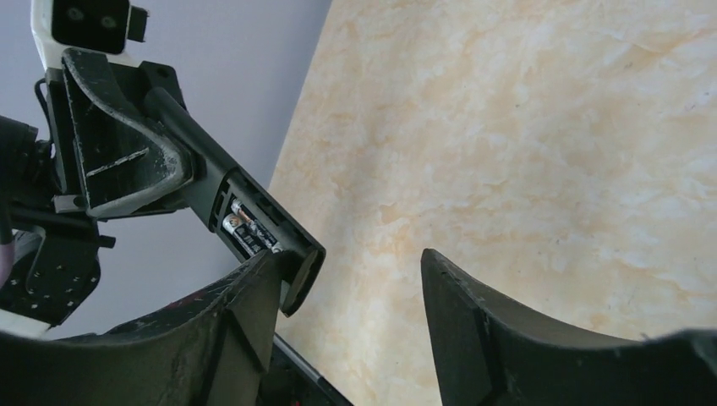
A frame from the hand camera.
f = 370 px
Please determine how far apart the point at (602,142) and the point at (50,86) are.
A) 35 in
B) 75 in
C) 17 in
C
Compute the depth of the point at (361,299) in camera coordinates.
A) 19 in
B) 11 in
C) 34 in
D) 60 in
A
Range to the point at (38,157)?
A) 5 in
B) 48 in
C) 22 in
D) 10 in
D
